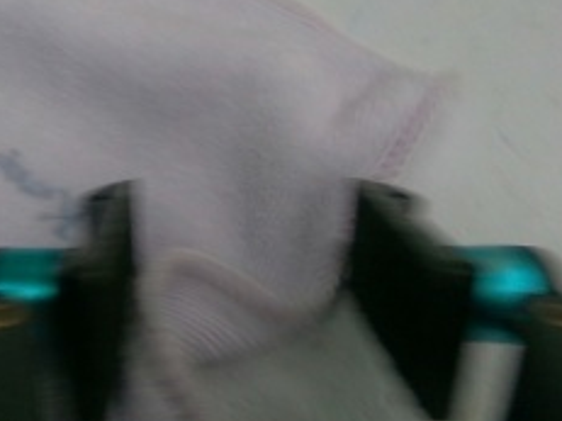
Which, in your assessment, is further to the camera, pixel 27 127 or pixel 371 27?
pixel 371 27

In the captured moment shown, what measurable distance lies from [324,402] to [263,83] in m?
0.063

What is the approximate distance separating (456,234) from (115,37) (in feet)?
0.294

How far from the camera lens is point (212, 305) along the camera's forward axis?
0.089 metres

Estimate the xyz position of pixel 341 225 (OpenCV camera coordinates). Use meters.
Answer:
(0.010, 0.003, 0.097)

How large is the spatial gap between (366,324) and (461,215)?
0.044m

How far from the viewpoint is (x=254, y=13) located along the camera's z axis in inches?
4.93

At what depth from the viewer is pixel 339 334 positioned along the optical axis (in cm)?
9.0

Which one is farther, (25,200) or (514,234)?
(514,234)

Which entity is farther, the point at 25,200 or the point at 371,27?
the point at 371,27

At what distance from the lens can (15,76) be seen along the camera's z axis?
11.1 centimetres

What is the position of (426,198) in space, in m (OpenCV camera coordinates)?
(0.031, -0.003, 0.121)

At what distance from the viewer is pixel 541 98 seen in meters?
0.139

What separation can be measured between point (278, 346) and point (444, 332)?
0.085ft

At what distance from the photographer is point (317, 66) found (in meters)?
0.115

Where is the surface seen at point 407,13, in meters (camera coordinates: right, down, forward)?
(0.032, -0.052, 0.145)

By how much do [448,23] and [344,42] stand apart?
0.032 m

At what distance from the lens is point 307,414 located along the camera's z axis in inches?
3.94

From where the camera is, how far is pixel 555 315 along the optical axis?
0.075 m

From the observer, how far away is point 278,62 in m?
0.113
